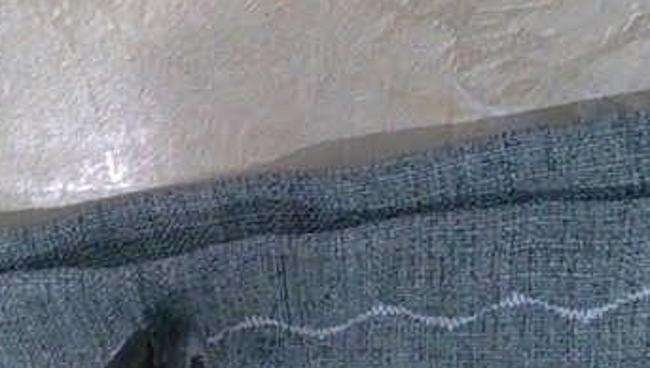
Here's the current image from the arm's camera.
1. What's the distance from my viewpoint to the surface at [129, 93]?
Its depth is about 14.3 centimetres.
2. What's the distance from my viewpoint to the surface at [95, 181]?
Its depth is about 14.6 centimetres.
3. What's the distance from my viewpoint to the surface at [285, 82]?
Its depth is about 14.4 centimetres.
4. What's the distance from my viewpoint to the surface at [514, 194]?
Its depth is about 14.9 centimetres.
5. What's the distance from my viewpoint to the surface at [154, 211]?
Its depth is about 14.6 centimetres.
